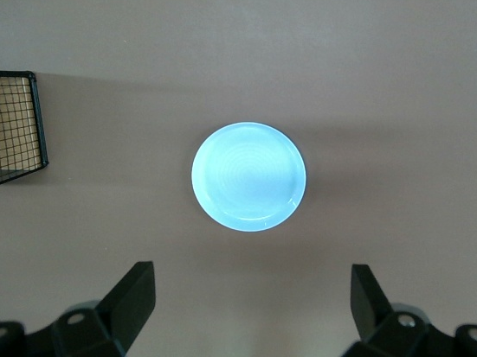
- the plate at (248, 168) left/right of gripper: Left.
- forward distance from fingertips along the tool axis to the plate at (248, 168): 39 centimeters.
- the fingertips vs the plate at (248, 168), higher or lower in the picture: Lower.
